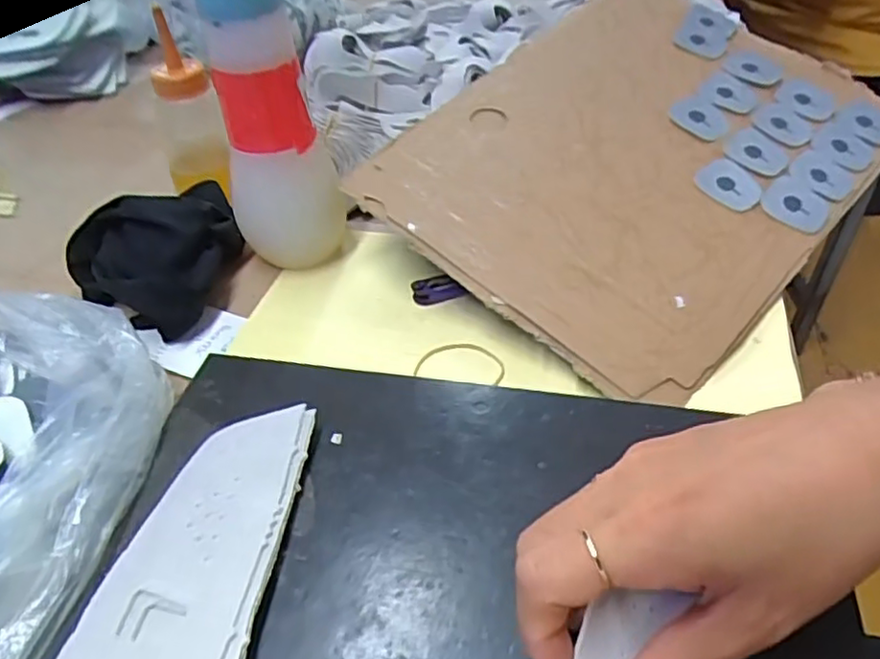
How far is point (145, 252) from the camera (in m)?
0.386
